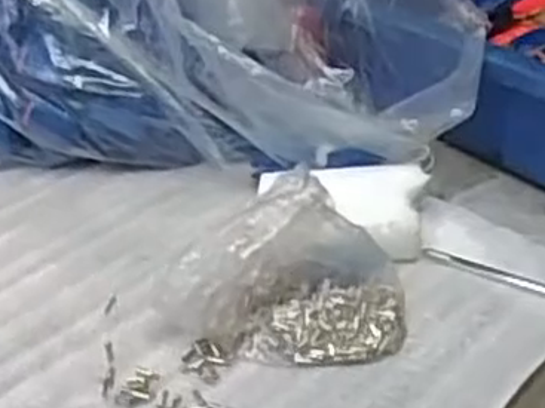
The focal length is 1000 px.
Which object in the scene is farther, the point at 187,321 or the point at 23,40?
the point at 23,40

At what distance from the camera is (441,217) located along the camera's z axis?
1.665 ft

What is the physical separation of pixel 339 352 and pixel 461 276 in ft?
0.243

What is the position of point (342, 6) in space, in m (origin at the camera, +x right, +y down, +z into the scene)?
(0.040, -0.114, 0.577)

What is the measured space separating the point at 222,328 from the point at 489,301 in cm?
12.0

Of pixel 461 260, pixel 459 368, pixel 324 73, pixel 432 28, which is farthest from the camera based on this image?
pixel 324 73

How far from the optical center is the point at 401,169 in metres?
0.507

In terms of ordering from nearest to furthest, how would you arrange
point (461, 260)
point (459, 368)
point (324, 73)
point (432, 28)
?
1. point (459, 368)
2. point (461, 260)
3. point (432, 28)
4. point (324, 73)

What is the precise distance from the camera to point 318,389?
1.359 ft

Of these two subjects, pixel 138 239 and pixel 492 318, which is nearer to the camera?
pixel 492 318

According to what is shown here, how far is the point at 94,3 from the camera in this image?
0.553 meters

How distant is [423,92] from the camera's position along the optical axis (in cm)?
53.1

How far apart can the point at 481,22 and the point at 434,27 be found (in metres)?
0.028

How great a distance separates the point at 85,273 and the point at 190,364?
0.092 metres

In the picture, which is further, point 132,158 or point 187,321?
point 132,158

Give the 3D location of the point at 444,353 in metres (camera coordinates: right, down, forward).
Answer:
(0.073, 0.063, 0.422)

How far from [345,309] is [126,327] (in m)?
0.099

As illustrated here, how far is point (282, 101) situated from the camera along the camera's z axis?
1.613 ft

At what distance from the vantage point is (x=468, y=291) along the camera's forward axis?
453 mm

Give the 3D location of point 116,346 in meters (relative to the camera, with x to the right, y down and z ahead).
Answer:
(-0.069, 0.063, 0.444)

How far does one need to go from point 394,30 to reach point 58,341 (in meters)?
0.250

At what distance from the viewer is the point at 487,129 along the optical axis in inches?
21.29

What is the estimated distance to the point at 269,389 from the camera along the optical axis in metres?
0.416
